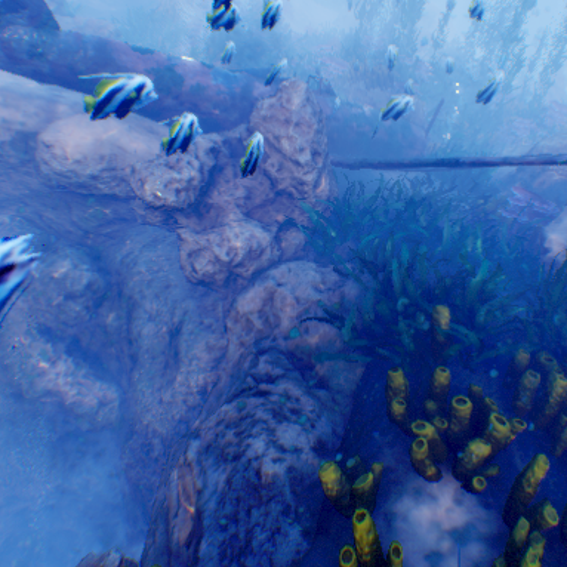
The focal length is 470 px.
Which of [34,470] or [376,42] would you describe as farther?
[376,42]

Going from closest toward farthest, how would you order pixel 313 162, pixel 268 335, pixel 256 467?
pixel 256 467 < pixel 268 335 < pixel 313 162

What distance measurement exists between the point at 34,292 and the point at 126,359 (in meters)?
2.19

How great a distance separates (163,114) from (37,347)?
499 centimetres

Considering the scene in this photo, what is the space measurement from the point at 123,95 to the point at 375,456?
433 centimetres

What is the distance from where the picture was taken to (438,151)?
12045mm

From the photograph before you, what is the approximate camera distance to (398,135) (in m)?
11.6

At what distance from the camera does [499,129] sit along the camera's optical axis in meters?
16.8

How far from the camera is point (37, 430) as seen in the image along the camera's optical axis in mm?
11745

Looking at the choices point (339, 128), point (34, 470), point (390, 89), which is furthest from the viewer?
point (390, 89)

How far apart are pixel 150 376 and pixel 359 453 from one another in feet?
16.1

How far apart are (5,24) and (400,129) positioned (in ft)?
27.6

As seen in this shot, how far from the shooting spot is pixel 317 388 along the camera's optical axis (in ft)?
18.1

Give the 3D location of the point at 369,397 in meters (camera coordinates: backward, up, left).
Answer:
(-5.20, -1.19, -0.95)

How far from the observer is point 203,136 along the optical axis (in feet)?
27.6

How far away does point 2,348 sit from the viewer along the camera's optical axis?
1013cm

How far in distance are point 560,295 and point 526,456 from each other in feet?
8.04

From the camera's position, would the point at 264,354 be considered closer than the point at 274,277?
Yes

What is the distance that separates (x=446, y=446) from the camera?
13.9ft

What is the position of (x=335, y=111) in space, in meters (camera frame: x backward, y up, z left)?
(-10.50, 4.01, -1.22)

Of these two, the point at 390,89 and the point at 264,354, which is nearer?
the point at 264,354

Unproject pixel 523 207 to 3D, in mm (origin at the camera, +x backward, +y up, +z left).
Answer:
(-9153, 1569, -5005)

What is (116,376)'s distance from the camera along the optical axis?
10.7 meters
